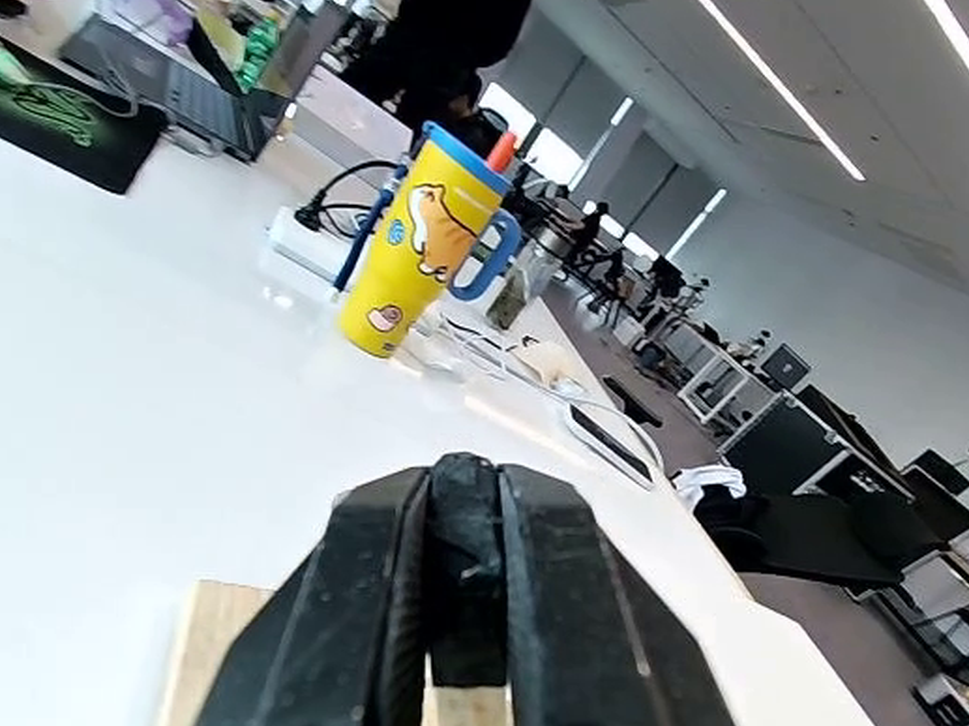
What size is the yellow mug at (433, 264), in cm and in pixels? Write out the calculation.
Physical span ~ 20.4 cm
Endpoints: (389, 355), (484, 162)
Apparent span = sqrt((484 - 389)**2 + (355 - 162)**2) = 215 px
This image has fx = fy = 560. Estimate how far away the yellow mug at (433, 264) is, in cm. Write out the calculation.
Distance from the camera = focal length * physical span / apparent span = 560 * 20.4 / 215 = 53.1 cm
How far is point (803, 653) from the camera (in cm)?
66.1
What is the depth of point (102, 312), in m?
0.369
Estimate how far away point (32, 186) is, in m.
0.436
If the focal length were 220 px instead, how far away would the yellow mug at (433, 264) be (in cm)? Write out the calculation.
Distance from the camera = focal length * physical span / apparent span = 220 * 20.4 / 215 = 20.9 cm
